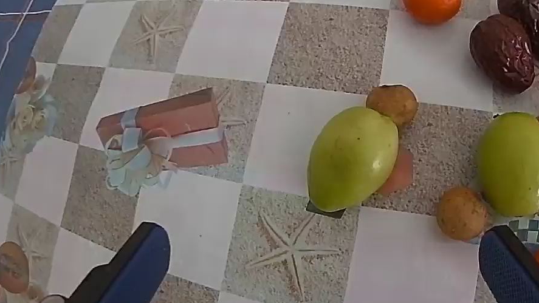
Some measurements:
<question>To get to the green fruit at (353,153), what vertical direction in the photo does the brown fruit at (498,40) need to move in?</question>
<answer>down</answer>
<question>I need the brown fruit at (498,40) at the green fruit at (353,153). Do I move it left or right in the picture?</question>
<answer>left</answer>
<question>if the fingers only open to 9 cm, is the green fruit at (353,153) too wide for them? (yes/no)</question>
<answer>no</answer>
